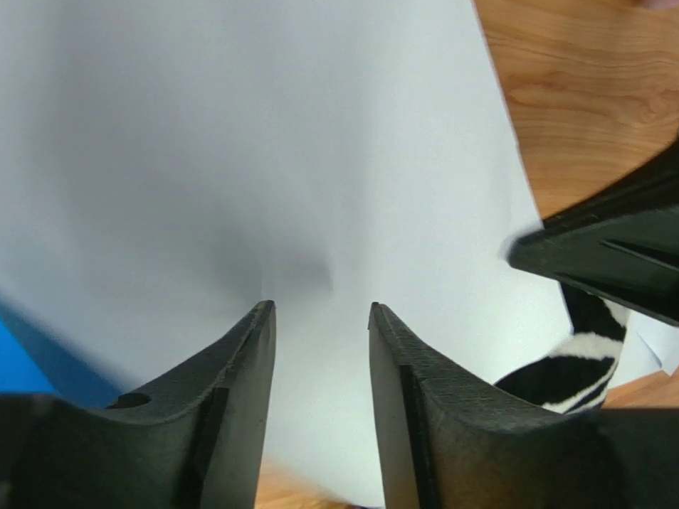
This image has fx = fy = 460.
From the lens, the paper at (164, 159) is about 0.186m away.
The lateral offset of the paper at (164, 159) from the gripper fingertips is 0.064m to the left.
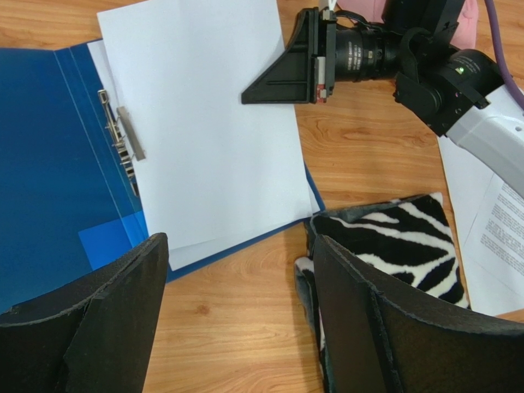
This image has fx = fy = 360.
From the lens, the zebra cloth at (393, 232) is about 0.476m away.
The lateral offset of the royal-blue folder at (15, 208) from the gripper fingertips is 0.255m to the left.
